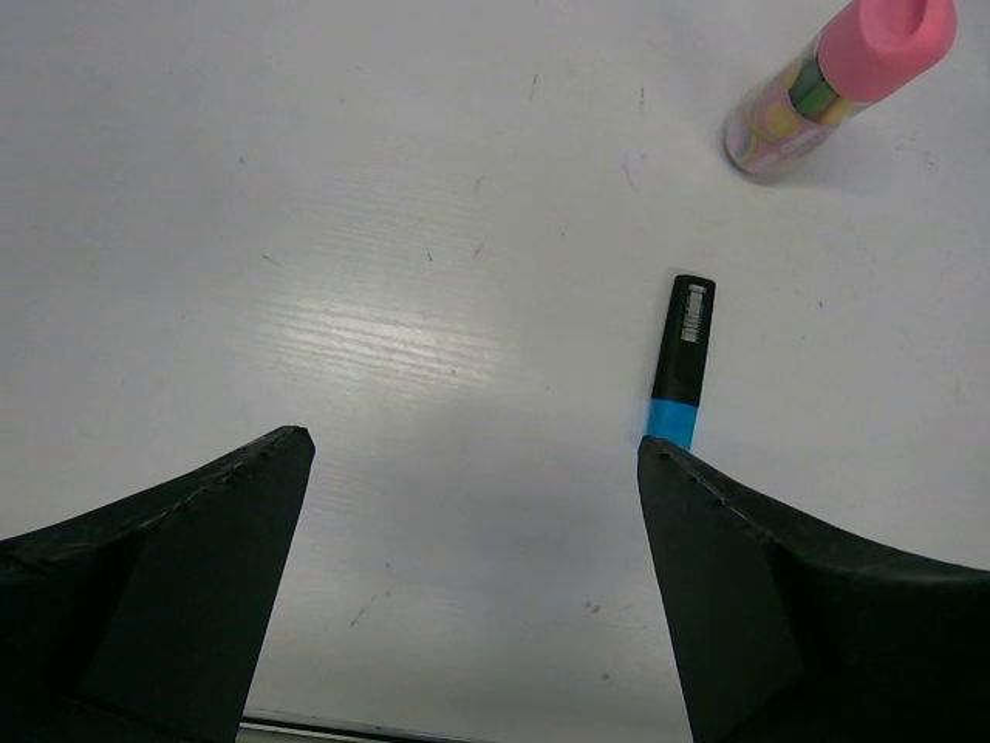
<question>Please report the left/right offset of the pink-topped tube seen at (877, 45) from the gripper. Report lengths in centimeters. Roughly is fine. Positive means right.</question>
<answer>+16</answer>
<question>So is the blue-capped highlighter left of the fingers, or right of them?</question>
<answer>right</answer>
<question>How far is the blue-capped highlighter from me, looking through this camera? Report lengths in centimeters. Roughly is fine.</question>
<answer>34</answer>
